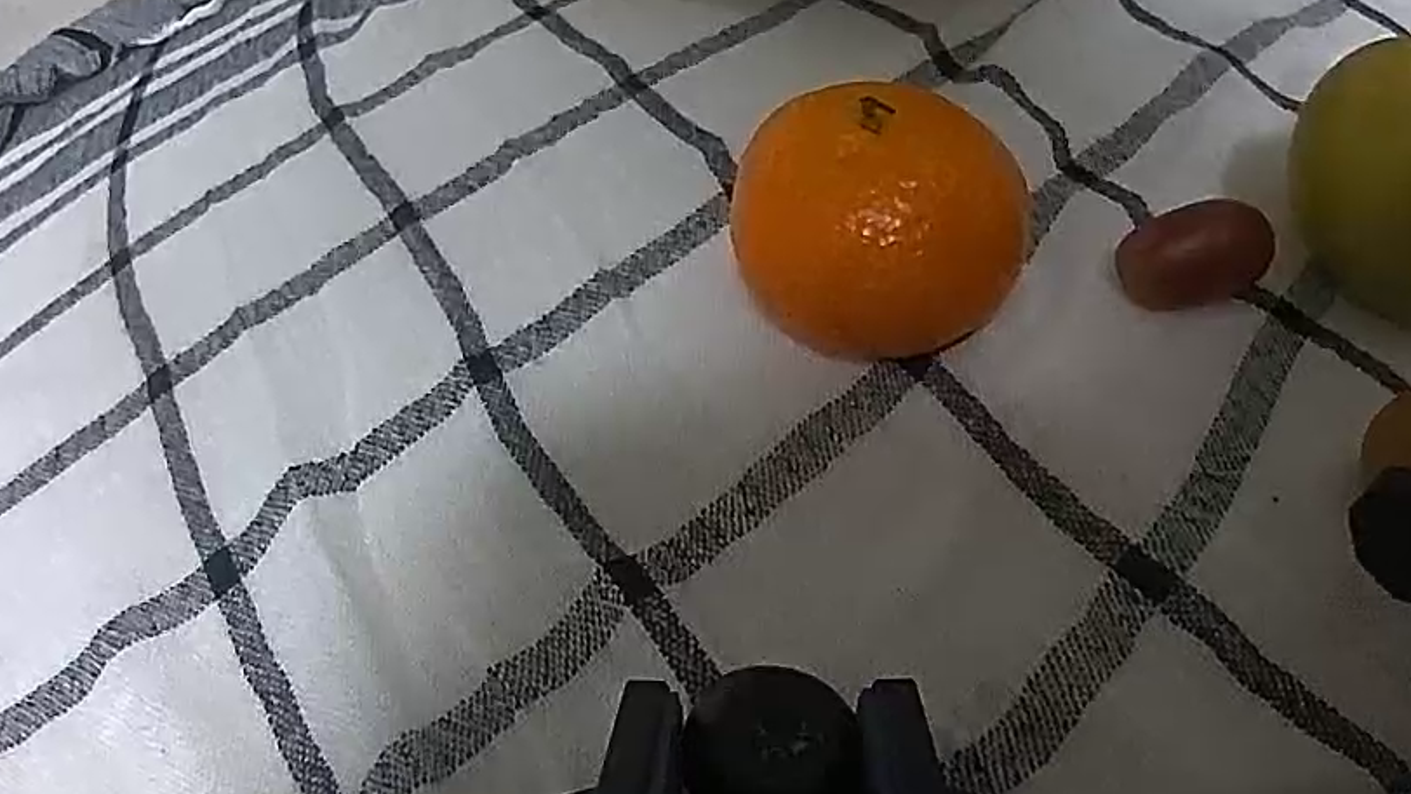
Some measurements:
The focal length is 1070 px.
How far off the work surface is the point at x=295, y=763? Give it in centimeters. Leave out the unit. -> 0.0
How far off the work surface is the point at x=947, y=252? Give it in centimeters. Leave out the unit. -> 2.1
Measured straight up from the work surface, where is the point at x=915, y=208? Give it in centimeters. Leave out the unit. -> 2.7
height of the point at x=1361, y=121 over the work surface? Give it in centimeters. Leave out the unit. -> 3.3
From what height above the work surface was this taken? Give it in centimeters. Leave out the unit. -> 12.3
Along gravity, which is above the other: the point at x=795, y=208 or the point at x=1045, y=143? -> point at x=795, y=208
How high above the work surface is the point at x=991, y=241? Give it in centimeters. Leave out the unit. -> 1.9
